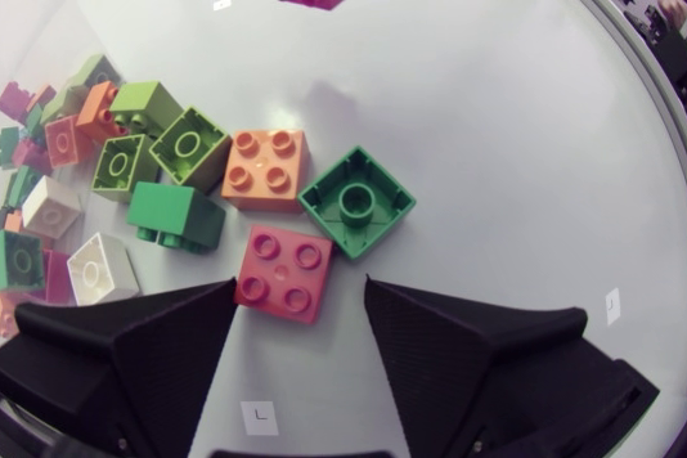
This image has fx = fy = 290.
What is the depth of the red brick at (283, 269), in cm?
10.6
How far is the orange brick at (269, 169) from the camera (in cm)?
12.1
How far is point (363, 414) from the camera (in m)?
0.099
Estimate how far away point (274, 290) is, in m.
0.103
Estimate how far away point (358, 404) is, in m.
0.101
